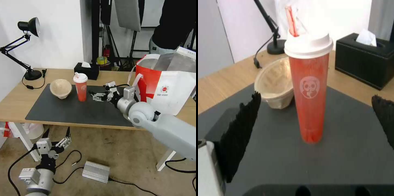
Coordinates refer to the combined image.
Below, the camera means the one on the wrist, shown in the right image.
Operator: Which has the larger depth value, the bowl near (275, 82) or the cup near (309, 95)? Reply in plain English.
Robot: Between the bowl near (275, 82) and the cup near (309, 95), the more distant from the lens is the bowl.
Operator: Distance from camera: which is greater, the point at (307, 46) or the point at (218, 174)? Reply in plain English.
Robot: Given the point at (307, 46) and the point at (218, 174), the farther one from the lens is the point at (307, 46).
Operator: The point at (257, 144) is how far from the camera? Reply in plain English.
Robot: The depth of the point at (257, 144) is 334 millimetres.
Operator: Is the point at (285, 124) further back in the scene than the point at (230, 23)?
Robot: no
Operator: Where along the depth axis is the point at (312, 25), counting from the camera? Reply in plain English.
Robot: The distance between the lens and the point at (312, 25) is 783 millimetres.
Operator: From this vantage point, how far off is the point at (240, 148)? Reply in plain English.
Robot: The estimated depth of the point at (240, 148) from the camera is 86 millimetres.
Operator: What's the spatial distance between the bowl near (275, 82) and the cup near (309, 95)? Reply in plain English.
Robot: The direct distance between the bowl near (275, 82) and the cup near (309, 95) works out to 236 millimetres.
